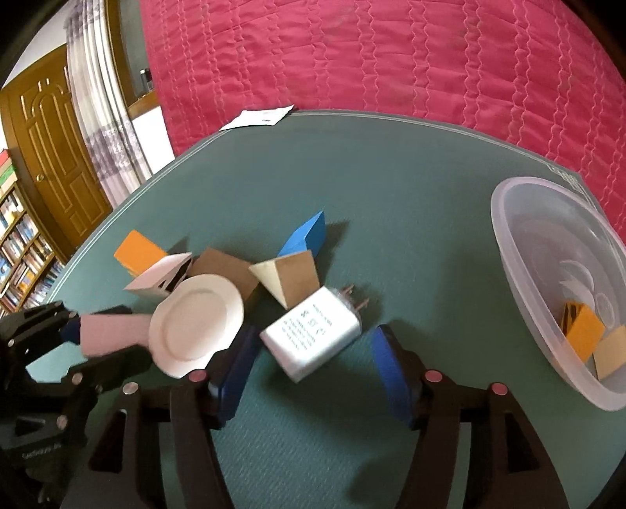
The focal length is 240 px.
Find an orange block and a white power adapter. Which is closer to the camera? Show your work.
Orange block: pixel (135, 253), depth ≈ 15.6 cm
White power adapter: pixel (324, 322), depth ≈ 11.4 cm
Depths: 11.4 < 15.6
Closer: white power adapter
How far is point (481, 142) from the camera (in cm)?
28.5
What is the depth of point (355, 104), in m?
0.40
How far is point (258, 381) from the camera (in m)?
0.12
